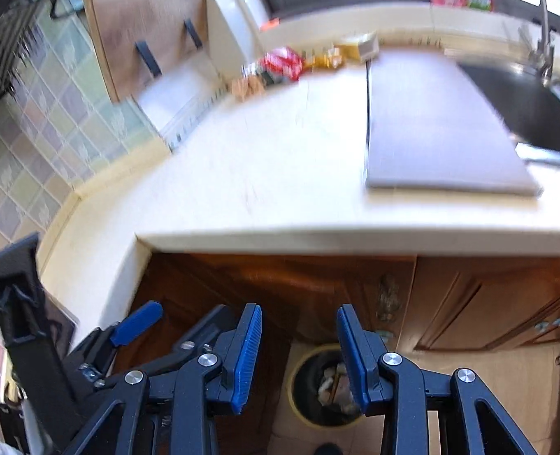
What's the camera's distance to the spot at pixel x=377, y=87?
About 12.8 inches

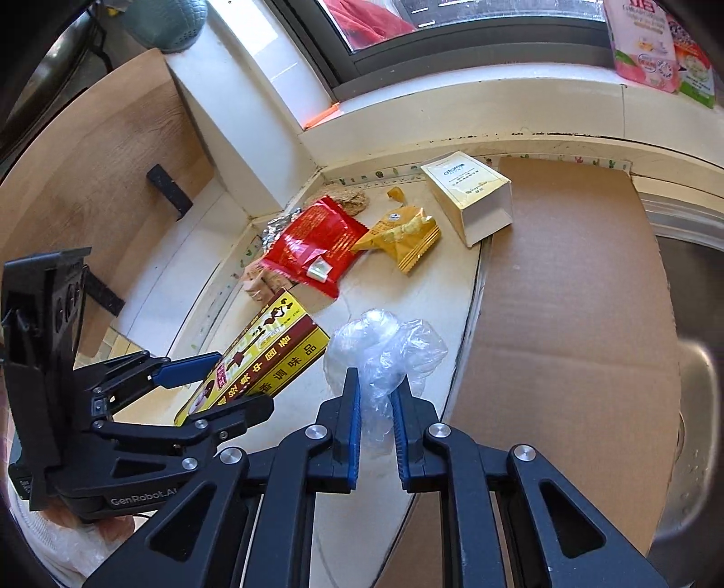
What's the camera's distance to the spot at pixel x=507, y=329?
About 6.9 inches

